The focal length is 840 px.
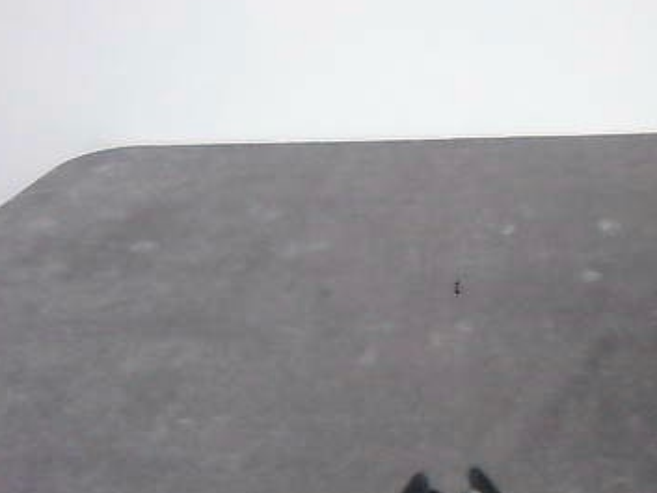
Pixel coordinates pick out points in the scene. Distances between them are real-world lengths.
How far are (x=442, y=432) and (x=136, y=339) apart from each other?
0.18m

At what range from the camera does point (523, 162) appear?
656mm

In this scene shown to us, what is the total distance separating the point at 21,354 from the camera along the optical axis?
0.46 metres

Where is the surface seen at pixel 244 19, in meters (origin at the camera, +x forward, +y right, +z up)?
(0.717, -0.066, 0.184)

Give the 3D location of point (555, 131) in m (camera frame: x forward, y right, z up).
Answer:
(0.703, 0.191, 0.098)

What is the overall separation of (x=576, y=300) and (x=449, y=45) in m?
0.32

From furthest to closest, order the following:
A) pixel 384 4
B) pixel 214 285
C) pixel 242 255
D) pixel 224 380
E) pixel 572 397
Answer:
pixel 384 4 → pixel 242 255 → pixel 214 285 → pixel 224 380 → pixel 572 397

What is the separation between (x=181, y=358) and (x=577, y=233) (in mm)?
255

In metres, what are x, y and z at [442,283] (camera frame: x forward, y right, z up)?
(0.480, 0.065, -0.021)

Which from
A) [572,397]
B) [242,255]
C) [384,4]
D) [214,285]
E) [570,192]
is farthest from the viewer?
[384,4]

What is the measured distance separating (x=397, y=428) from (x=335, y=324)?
0.10 meters

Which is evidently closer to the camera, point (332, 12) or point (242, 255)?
point (242, 255)

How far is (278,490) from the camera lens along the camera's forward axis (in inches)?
13.12

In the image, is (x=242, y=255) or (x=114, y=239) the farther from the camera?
(x=114, y=239)

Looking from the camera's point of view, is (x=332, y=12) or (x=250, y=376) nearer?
(x=250, y=376)

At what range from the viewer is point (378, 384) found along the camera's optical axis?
39.3cm

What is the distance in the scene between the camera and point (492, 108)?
0.71m

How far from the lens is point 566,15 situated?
66.7 centimetres

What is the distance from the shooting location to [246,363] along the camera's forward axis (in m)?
0.42

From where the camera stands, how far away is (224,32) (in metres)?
0.72

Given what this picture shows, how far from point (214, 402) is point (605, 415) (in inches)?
6.96

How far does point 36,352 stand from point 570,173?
1.260 ft

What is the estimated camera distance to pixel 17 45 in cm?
76.2
